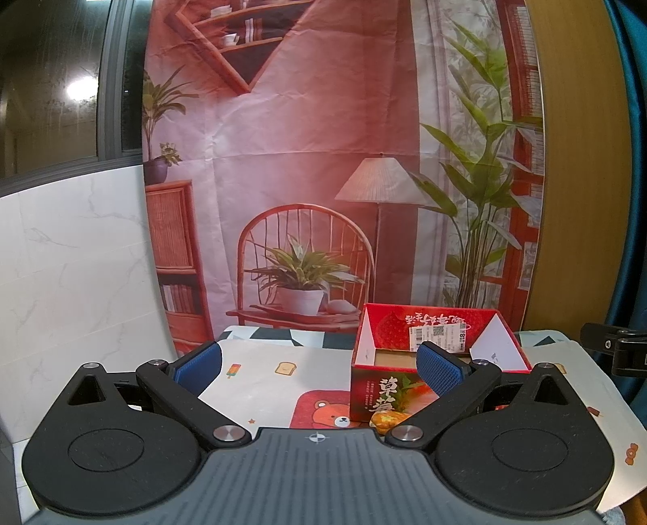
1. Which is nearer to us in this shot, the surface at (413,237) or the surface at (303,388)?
The surface at (303,388)
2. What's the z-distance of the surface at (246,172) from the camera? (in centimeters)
80.2 cm
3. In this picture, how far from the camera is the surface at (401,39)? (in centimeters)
60.4 cm
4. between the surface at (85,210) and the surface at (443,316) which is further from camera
The surface at (85,210)
